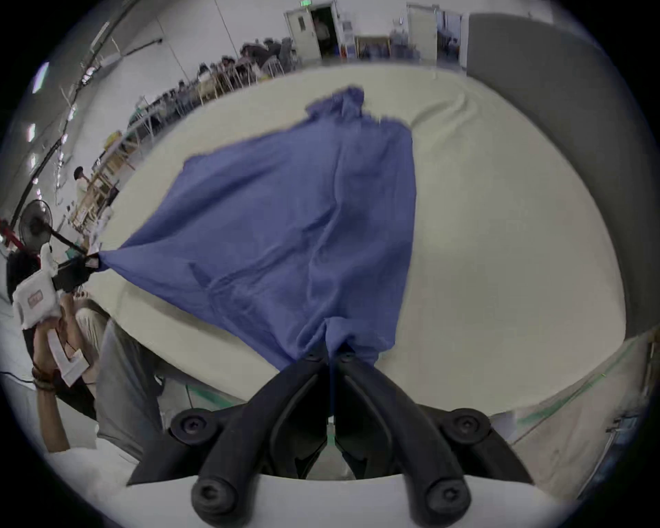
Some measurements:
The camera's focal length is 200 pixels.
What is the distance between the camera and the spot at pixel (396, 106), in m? About 0.366 m
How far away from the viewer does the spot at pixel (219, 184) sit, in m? About 0.230 m
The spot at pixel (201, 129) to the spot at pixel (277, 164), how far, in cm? About 74.0 cm
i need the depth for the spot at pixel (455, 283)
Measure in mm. About 176 mm
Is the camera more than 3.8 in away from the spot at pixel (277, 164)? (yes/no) Yes
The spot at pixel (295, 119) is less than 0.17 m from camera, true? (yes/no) No
